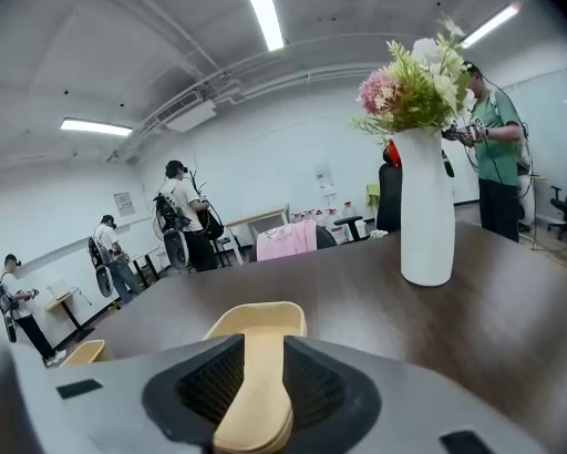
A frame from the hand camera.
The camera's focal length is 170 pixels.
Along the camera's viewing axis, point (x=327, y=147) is 286.1 cm out.
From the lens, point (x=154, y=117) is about 233.3 cm away.
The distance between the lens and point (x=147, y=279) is 251.3 cm.
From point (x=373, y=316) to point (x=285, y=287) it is 18.4 cm.
